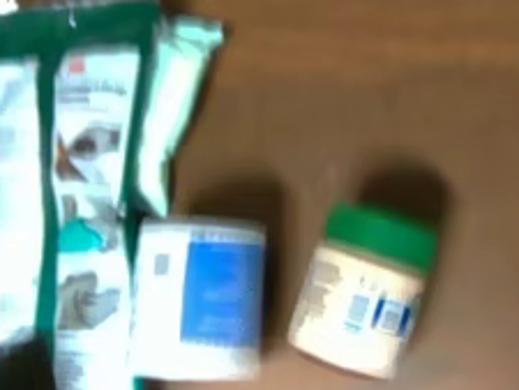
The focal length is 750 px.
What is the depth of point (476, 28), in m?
0.48
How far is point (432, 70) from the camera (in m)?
0.48
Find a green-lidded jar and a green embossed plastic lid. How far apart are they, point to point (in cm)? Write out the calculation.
Green-lidded jar: at (356, 312), depth ≈ 39.3 cm
Green embossed plastic lid: at (367, 229), depth ≈ 40.3 cm
Offset across the image ≈ 4.2 cm
Depth offset = 40.3 - 39.3 = 1.0 cm
Total distance = sqrt(offset across the image^2 + depth offset^2) = sqrt(4.2^2 + 1.0^2) = 4.3 cm
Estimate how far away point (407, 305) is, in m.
0.40
